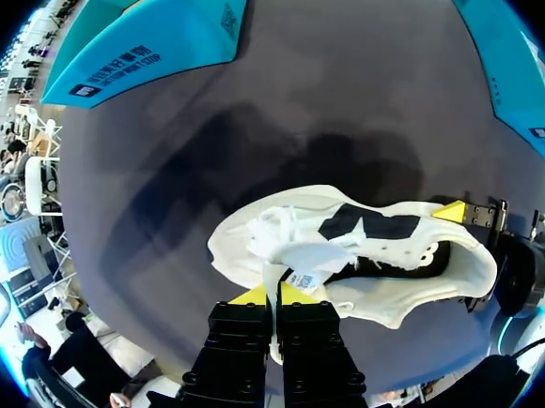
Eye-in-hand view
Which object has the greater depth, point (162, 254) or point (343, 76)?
point (162, 254)
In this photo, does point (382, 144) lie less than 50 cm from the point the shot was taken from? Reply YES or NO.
YES.
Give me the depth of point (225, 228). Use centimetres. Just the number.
18.6
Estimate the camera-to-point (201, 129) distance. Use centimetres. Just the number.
22.3
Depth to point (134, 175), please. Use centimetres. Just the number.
25.5
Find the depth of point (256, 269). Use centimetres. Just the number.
17.9
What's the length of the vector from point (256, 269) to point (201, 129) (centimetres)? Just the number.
17.5
